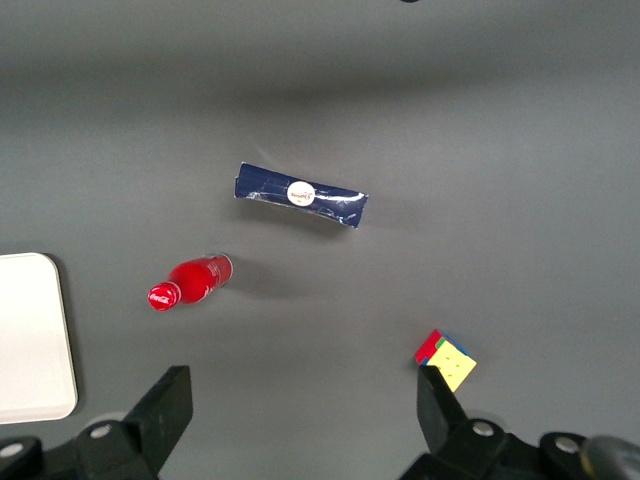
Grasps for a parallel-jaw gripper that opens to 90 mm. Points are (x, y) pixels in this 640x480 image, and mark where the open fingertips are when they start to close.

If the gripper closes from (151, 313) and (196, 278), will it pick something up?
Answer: Yes

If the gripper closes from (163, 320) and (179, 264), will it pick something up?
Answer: Yes

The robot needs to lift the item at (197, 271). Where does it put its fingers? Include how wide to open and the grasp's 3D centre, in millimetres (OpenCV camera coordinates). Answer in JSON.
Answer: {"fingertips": [[158, 266], [190, 314]], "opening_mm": 65, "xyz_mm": [-171, 57, 437]}

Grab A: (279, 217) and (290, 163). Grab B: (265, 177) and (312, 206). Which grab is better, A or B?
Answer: A

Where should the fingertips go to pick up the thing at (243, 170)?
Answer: [[295, 217], [306, 172]]

